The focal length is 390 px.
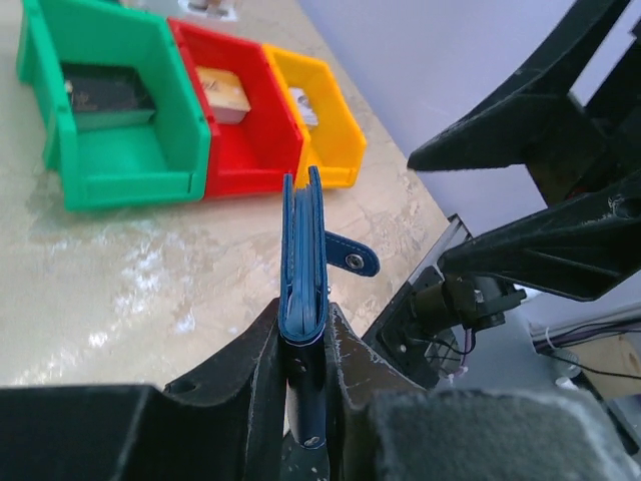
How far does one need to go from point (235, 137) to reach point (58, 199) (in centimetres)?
21.8

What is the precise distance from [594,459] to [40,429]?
0.044 meters

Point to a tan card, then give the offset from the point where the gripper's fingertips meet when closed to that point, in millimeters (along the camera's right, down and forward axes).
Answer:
(226, 90), offset (-112, -208, 319)

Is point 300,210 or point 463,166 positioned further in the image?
point 463,166

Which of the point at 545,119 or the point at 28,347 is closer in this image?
the point at 545,119

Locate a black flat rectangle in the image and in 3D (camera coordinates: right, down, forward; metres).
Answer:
(105, 95), at (-0.208, -0.139, 0.362)

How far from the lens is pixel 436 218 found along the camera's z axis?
74.7cm

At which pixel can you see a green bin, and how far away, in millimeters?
(130, 160), 383 millimeters

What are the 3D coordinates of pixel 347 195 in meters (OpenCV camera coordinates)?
(0.030, -0.072, 0.592)

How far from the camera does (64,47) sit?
0.345 metres

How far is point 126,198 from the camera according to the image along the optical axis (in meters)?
0.332

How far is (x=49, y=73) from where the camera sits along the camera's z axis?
286mm

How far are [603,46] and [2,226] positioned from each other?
29.66 inches

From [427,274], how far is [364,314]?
6.67 inches

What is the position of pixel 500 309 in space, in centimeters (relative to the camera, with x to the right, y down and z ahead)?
(20.3, 7.7, 45.6)

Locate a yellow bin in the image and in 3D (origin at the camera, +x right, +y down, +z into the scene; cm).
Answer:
(336,144), at (1.3, -14.2, 56.1)

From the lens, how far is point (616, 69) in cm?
19.5

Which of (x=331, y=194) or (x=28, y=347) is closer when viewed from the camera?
(x=28, y=347)

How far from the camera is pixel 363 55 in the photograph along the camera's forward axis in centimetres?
74.5

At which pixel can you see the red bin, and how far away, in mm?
[250, 150], 494 mm

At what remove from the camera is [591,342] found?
73.0 cm

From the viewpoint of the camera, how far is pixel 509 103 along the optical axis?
0.206 metres
